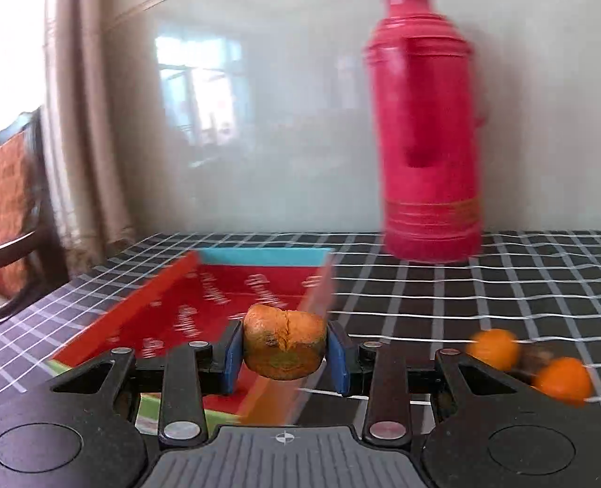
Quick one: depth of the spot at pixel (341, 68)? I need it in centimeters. The depth is 52.0cm.
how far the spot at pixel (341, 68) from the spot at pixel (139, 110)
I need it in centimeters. Approximately 45.4cm.
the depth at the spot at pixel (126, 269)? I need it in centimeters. The camera is 52.9cm from the spot at pixel (126, 269).
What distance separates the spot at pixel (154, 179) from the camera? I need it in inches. Maybe 28.4in.
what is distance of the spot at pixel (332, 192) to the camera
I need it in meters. Around 0.594m.
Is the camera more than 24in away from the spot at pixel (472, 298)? no
